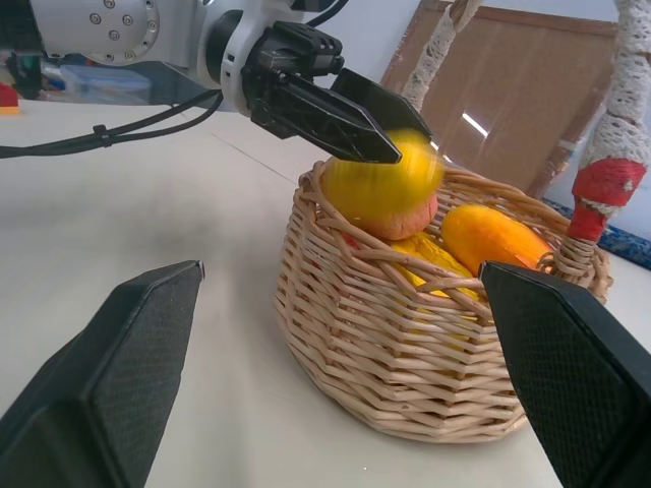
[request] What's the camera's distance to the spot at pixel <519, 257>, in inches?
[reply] Around 10.2 in
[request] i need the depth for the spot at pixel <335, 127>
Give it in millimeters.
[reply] Around 189 mm
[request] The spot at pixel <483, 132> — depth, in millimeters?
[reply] Around 679 mm
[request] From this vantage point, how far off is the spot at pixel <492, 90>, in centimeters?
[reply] Around 67.0 cm
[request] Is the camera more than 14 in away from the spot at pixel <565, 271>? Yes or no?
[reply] No
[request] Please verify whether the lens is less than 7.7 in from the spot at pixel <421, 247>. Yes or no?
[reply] No
